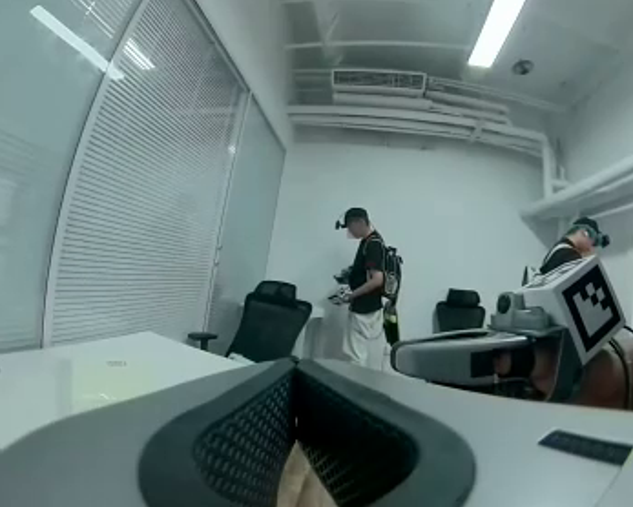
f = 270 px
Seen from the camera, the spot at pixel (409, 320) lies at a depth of 2.623 m.
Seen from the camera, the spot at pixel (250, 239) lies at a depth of 2.163 m.
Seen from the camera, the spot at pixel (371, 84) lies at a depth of 2.164 m.
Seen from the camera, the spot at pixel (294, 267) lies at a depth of 2.684 m.
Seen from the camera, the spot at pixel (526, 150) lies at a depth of 2.374 m.
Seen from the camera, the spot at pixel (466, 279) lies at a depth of 2.603 m.
